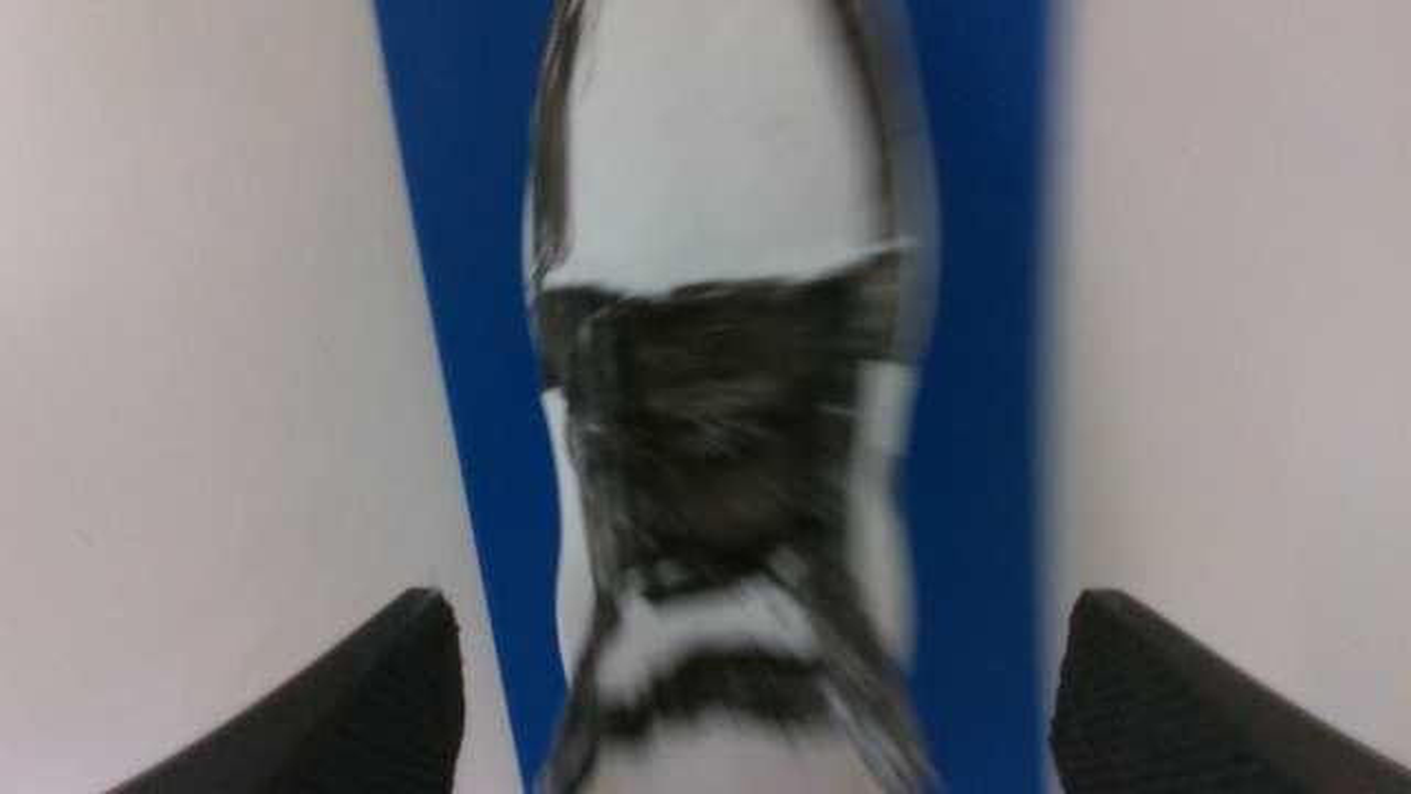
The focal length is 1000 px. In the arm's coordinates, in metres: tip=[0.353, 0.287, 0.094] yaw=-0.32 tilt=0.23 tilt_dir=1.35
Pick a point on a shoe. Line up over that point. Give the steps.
Shoe: at (728, 398)
Spot straight below the gripper: (759, 632)
Offset right in the picture ≈ -0.005 m
Offset up in the picture ≈ 0.030 m
Picture right, in the arm's axes = (cos(yaw), sin(yaw)) = (cos(-0.32), sin(-0.32)) = (0.949, -0.315)
Picture up, in the arm's axes = (-sin(yaw), cos(yaw)) = (0.315, 0.949)
Move = offset right × picture right + offset up × picture up = -0.005 × (0.949, -0.315) + 0.030 × (0.315, 0.949) = (0.005, 0.030) m
Target = tip + move = (0.353, 0.287) + (0.005, 0.030) = (0.358, 0.317) m
Length of the move = √(0.005² + 0.030²) = 0.030 m
Lined up to begin with (within 0.02 m)? 0.030 ≥ 0.02, so no
